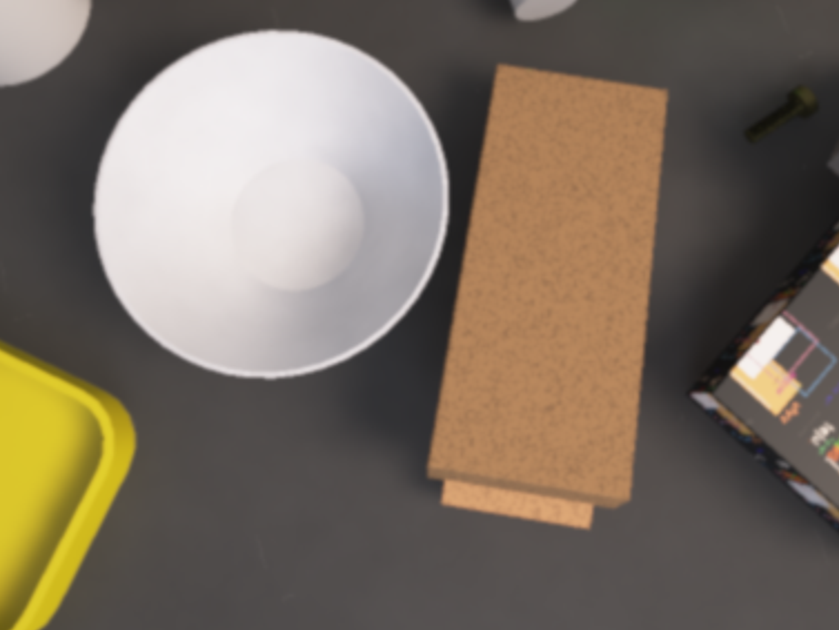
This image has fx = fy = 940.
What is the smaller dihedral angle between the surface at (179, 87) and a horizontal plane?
56 degrees
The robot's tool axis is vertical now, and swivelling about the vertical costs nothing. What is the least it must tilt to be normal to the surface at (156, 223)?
55 degrees
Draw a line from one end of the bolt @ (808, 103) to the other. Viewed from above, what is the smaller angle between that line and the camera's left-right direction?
33 degrees
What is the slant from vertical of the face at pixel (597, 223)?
78 degrees
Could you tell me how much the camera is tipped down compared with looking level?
84 degrees
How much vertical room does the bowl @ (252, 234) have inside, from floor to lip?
55mm
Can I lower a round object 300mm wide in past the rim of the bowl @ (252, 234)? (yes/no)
no
